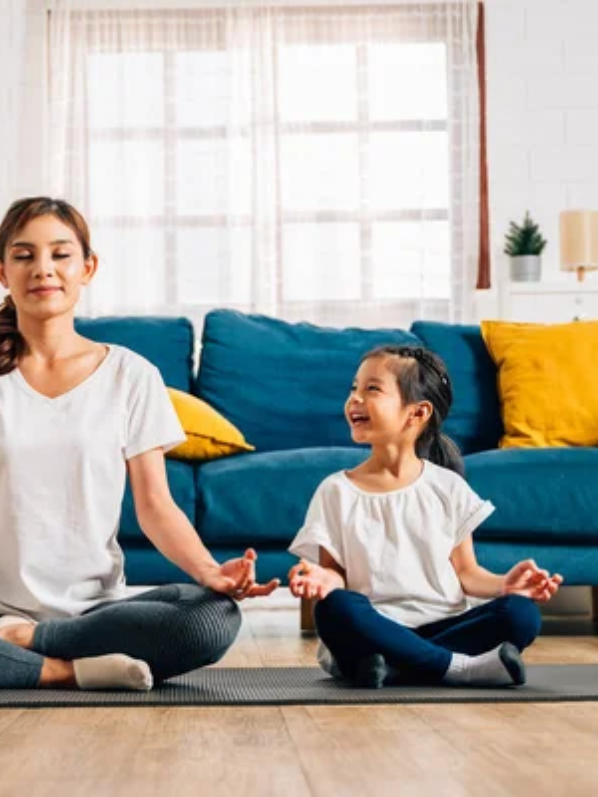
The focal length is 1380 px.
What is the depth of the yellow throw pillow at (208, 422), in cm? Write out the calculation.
Edge pixels: (168, 451), (252, 451)
Real span ~ 22.1 cm
Span in the image = 252 - 168 = 84 px
Depth = focal length * real span / span in the image = 1380 * 22.1 / 84 = 363.1 cm
